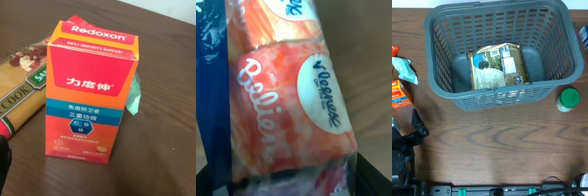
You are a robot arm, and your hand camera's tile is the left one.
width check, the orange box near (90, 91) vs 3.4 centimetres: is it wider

Yes.

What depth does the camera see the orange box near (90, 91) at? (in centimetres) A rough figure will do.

I'd say 20 centimetres.

